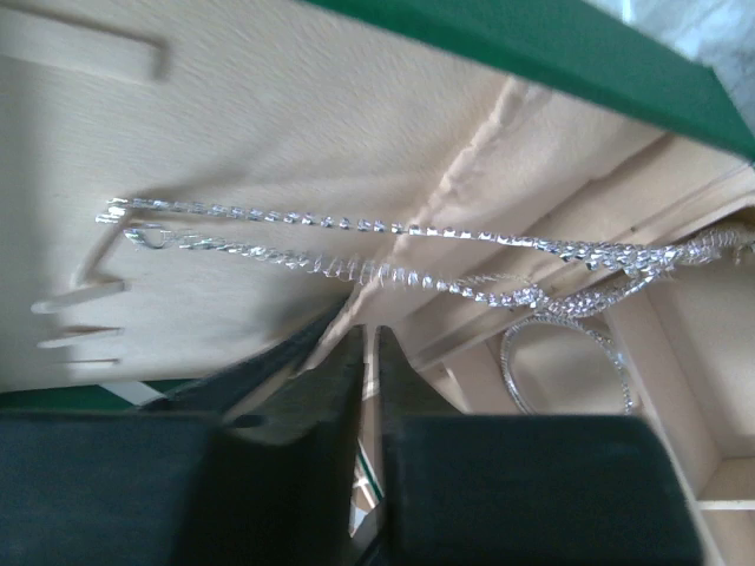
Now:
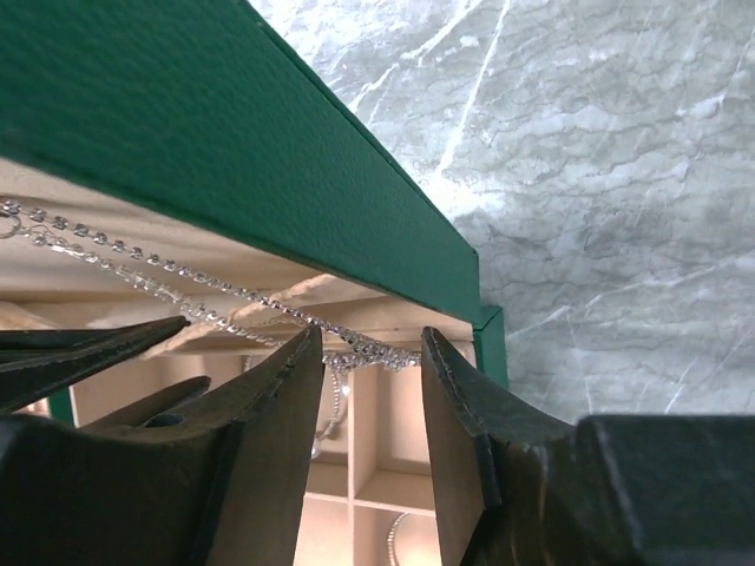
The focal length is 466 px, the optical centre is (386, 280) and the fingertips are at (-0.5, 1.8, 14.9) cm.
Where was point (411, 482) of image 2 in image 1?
out of view
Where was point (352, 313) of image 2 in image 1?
[558, 228]
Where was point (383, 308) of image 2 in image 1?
[597, 204]
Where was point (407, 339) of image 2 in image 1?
[657, 234]
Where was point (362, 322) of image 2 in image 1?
[580, 237]
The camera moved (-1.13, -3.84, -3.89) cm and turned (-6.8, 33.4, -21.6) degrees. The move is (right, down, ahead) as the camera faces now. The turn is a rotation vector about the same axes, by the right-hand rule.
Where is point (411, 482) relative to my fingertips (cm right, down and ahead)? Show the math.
Match in image 1: out of view, so can't triangulate
Depth ~ 23.8 cm
Right of the camera = (x - centre x) * depth / focal length = (411 - 386) * 23.8 / 466 = 1.3 cm
Down from the camera = (y - centre y) * depth / focal length = (482 - 280) * 23.8 / 466 = 10.3 cm
Offset = (right, down, depth) - fingertips = (1.3, 10.3, 23.8) - (-0.5, 1.8, 14.9) = (1.8, 8.5, 8.9) cm
Would the fingertips close on that exact spot? no
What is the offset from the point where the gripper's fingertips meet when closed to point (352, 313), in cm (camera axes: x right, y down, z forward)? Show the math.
Match in image 1: (558, 228)
Lens distortion: small
Without the rotation = (558, 228) rotated by (6.8, -33.4, 21.6) degrees = (301, 189)
Parallax in y = 189 - 313 = -124 px
Pixels from centre = 189 - 280 = -91 px
Depth = (focal length * move down - pixels from centre * move ahead) / parallax = (466 * (-3.84) - (-91) * (-3.89)) / (-124) = (-1789.44 - 353.99) / (-124) = -2143.43 / (-124) = 17.3 cm
Right of the camera = (x - centre x) * depth / focal length = (352 - 386) * 17.3 / 466 = -1.3 cm
Down from the camera = (y - centre y) * depth / focal length = (313 - 280) * 17.3 / 466 = 1.2 cm
Offset = (right, down, depth) - fingertips = (-1.3, 1.2, 17.3) - (-0.5, 1.8, 14.9) = (-0.8, -0.6, 2.4) cm
Would the fingertips close on that exact spot? no
